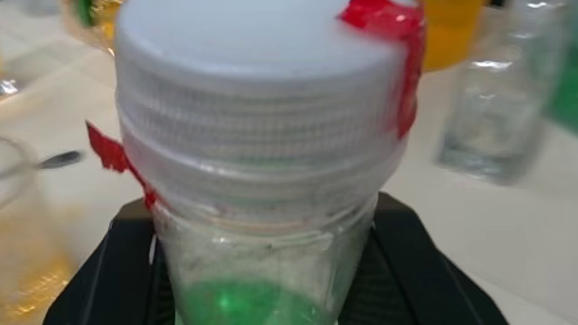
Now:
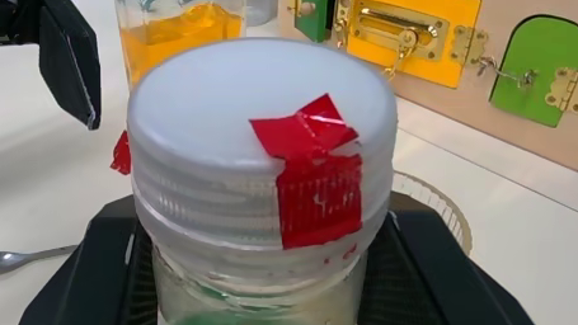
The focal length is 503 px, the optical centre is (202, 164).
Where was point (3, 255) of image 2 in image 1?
out of view
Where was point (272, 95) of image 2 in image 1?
moved
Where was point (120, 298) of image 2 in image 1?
on the gripper
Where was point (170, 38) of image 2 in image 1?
out of view
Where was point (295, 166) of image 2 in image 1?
on the gripper
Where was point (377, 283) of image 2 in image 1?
on the gripper
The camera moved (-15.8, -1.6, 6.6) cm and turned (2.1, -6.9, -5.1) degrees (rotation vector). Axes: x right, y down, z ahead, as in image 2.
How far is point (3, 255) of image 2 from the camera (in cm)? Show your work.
Match in image 1: out of view, so can't triangulate
Depth ≈ 30.2 cm
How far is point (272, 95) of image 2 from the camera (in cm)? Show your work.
Match in image 1: it moved, so can't triangulate
Depth ≈ 6.3 cm
